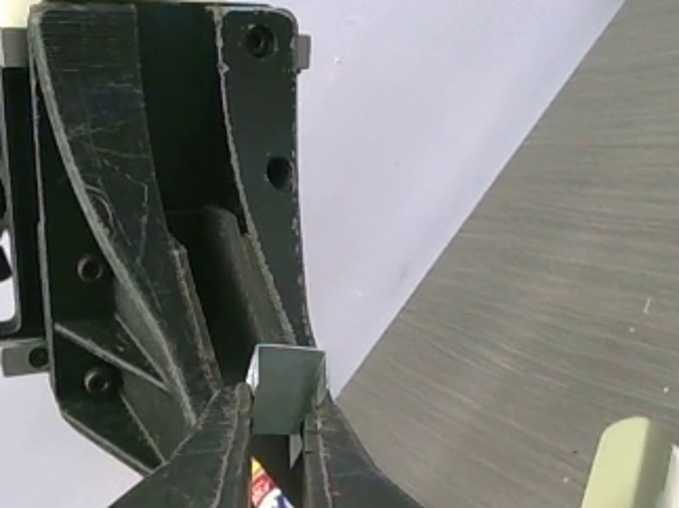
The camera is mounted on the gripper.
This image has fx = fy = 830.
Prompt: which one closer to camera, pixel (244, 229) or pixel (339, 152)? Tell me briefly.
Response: pixel (244, 229)

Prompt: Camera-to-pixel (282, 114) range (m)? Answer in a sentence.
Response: Its depth is about 0.201 metres.

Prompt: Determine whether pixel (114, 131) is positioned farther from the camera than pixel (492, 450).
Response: No

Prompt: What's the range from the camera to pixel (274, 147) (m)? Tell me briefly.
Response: Close to 0.199 metres.

